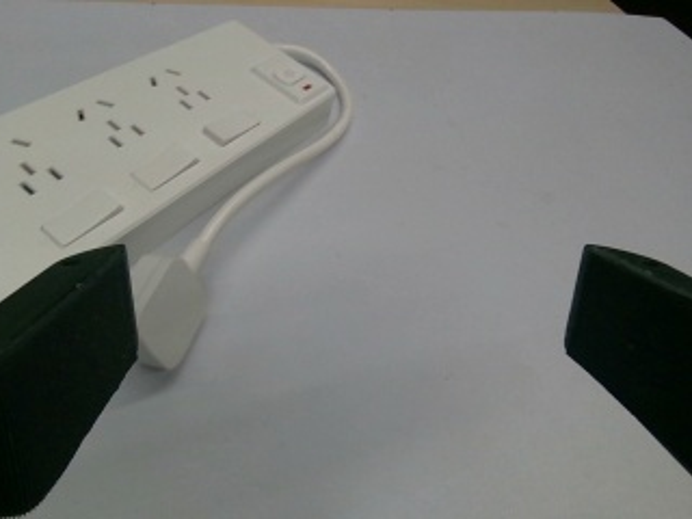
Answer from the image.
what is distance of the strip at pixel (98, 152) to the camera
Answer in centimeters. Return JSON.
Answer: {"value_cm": 20.4}
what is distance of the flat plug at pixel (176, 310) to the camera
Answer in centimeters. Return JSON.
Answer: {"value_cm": 17.5}
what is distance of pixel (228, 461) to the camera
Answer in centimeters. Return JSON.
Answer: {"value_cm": 17.2}
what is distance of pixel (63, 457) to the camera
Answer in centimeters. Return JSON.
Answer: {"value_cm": 6.9}
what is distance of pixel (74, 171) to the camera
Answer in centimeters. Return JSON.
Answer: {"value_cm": 19.4}
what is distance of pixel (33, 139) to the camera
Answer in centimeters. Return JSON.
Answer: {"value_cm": 19.7}
